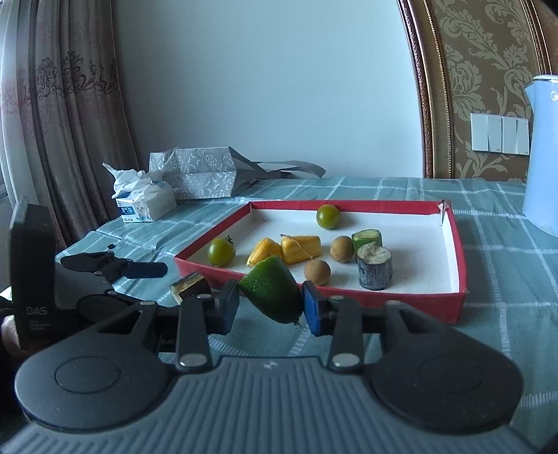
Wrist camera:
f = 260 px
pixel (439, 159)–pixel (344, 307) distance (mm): 591
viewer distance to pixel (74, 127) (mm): 818
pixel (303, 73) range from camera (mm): 663
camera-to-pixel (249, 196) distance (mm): 572
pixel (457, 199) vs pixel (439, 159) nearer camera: pixel (457, 199)
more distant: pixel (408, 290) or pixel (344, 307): pixel (408, 290)
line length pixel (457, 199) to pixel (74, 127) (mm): 1289
